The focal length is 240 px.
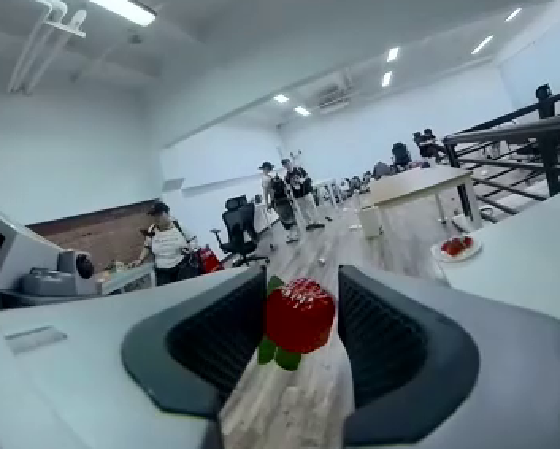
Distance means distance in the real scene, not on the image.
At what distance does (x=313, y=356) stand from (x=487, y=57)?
704.7 centimetres

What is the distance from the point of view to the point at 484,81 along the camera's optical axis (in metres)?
3.83

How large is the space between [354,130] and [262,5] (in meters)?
3.77

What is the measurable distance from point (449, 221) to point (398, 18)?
2504 mm

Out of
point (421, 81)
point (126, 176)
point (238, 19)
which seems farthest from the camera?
point (421, 81)

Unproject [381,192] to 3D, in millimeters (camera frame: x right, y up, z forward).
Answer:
(919, 257, 2047)

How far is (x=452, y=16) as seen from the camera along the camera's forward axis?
4.972 ft

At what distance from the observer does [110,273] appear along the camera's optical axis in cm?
232.0

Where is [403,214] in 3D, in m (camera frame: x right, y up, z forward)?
(1.938, 0.073, 3.525)

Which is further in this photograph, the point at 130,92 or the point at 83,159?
the point at 130,92

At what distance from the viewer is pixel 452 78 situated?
4069 millimetres

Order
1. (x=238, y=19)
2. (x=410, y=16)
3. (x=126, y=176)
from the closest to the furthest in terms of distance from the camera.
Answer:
(x=410, y=16)
(x=238, y=19)
(x=126, y=176)

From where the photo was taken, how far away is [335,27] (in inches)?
77.80

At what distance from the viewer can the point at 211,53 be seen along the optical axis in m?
2.55

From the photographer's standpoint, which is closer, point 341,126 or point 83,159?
point 83,159

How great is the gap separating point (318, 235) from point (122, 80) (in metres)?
4.07

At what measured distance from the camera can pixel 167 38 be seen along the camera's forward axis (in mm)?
2401

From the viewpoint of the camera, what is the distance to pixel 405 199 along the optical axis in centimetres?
168.2

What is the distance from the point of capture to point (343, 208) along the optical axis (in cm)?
551.3

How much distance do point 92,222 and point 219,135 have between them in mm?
3211

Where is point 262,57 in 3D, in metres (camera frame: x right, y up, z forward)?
(-0.254, 1.948, 2.373)

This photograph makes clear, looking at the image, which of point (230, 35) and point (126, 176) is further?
point (126, 176)

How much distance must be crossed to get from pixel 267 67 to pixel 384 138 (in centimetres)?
377.6
